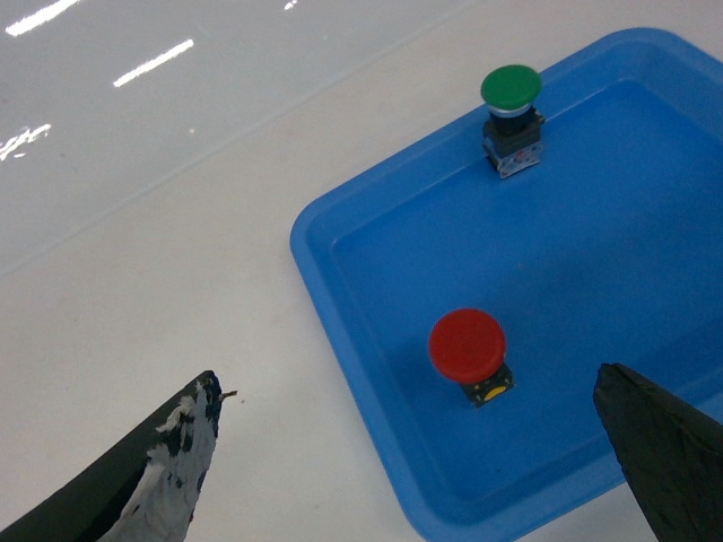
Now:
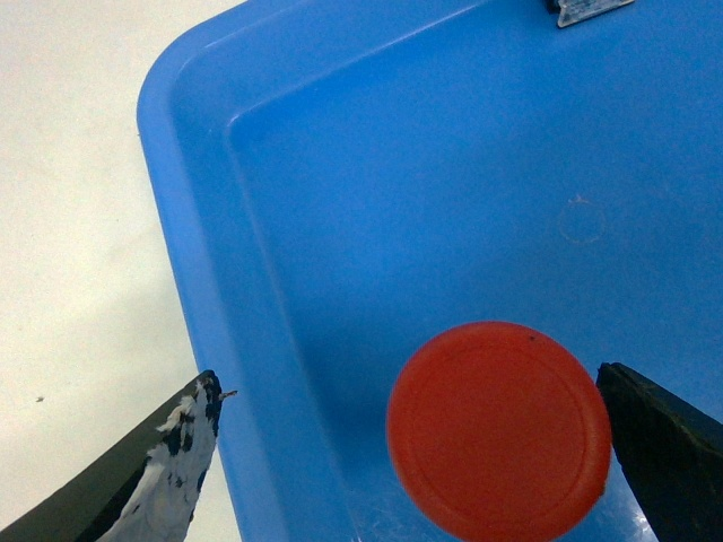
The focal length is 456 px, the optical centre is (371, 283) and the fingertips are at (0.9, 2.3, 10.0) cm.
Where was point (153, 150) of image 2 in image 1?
[301, 261]
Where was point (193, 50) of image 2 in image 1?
[316, 210]
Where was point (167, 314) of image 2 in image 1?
[312, 348]
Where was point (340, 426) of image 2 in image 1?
[414, 397]
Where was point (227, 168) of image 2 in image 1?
[334, 267]
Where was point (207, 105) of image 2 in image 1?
[321, 236]
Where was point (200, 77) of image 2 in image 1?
[319, 223]
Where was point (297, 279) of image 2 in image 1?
[379, 321]
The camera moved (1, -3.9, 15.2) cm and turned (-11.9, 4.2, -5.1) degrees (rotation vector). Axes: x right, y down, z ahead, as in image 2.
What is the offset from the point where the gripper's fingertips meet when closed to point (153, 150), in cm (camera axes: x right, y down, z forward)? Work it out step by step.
In image 1: (301, 261)
Lens distortion: small
Corrected for the turn = (301, 261) rotated by (11.9, -4.2, 5.1) degrees = (270, 155)
Shift in x = 270 - 153 = 117 px
Pixels from centre = 270 - 371 = -101 px
Depth = (focal length · move right - pixels from centre · move ahead) / shift = (456 · 1 - (-101) · 15.2) / 117 = (456 - (-1535.2)) / 117 = 1991.2 / 117 = 17.0 cm
Right of the camera = (x - centre x) · depth / focal length = (153 - 371) · 17.0 / 456 = -8.1 cm
Down from the camera = (y - centre y) · depth / focal length = (150 - 283) · 17.0 / 456 = -5.0 cm
From the fingertips = (right, down, depth) - fingertips = (-8.1, -5.0, 17.0) - (0.9, 2.3, 10.0) = (-9.0, -7.3, 7.0) cm
Between the fingers? no
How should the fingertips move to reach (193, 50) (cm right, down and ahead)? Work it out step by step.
In image 1: (316, 210)
Lens distortion: small
Corrected for the turn = (316, 210) rotated by (11.9, -4.2, 5.1) degrees = (289, 100)
Shift in x = 289 - 193 = 96 px
Pixels from centre = 289 - 371 = -82 px
Depth = (focal length · move right - pixels from centre · move ahead) / shift = (456 · 1 - (-82) · 15.2) / 96 = (456 - (-1246.4)) / 96 = 1702.4 / 96 = 17.7 cm
Right of the camera = (x - centre x) · depth / focal length = (193 - 371) · 17.7 / 456 = -6.9 cm
Down from the camera = (y - centre y) · depth / focal length = (50 - 283) · 17.7 / 456 = -9.0 cm
From the fingertips = (right, down, depth) - fingertips = (-6.9, -9.0, 17.7) - (0.9, 2.3, 10.0) = (-7.8, -11.3, 7.7) cm
Between the fingers? no
